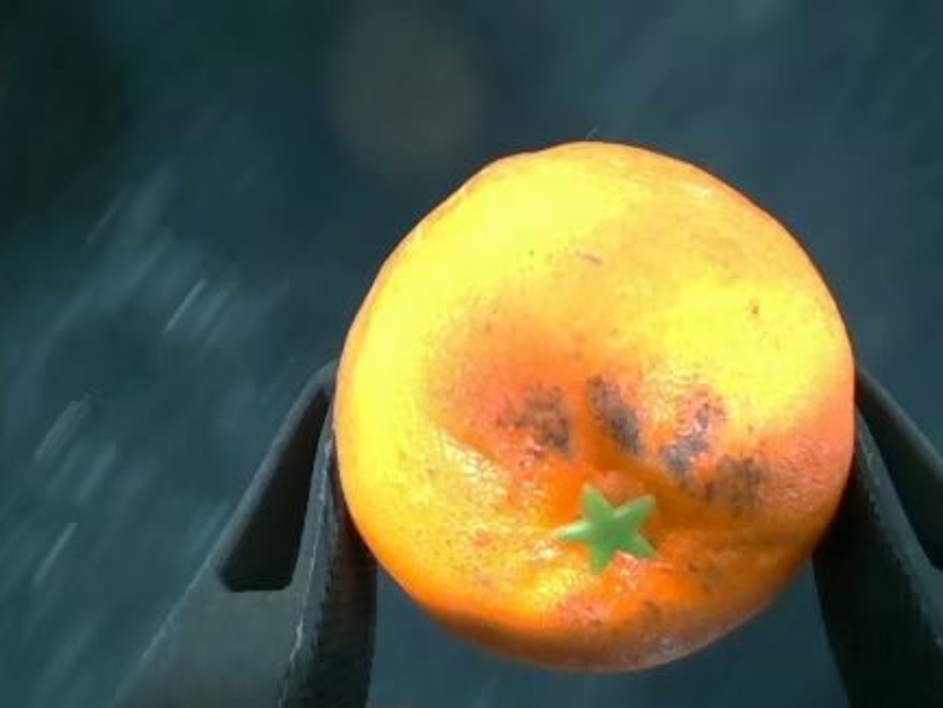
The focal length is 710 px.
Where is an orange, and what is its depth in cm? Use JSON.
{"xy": [593, 393], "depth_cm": 7.5}
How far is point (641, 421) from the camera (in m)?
0.075
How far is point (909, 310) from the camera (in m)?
0.242
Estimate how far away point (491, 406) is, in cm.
7.5
